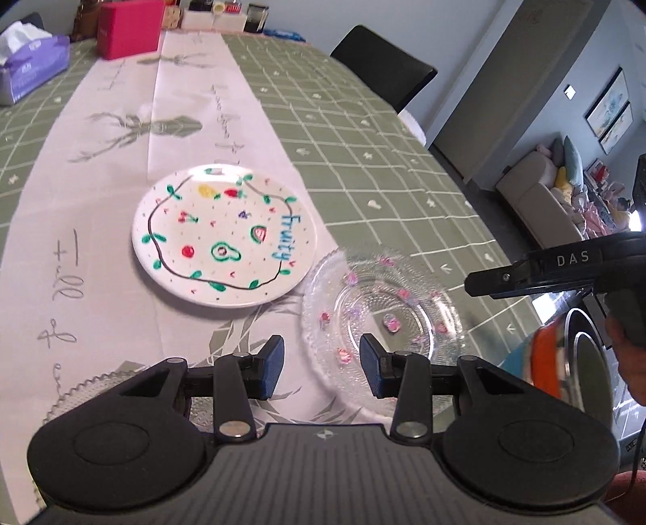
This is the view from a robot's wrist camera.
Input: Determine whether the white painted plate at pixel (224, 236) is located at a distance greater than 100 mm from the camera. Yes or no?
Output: yes
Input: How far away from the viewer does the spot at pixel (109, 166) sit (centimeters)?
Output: 22.5 cm
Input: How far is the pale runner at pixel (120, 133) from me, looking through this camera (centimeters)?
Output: 25.5 cm
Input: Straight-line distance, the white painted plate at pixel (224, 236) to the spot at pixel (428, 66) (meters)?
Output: 0.574 m
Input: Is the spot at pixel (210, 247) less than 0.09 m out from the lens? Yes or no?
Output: no
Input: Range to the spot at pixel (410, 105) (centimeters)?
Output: 124.5 cm
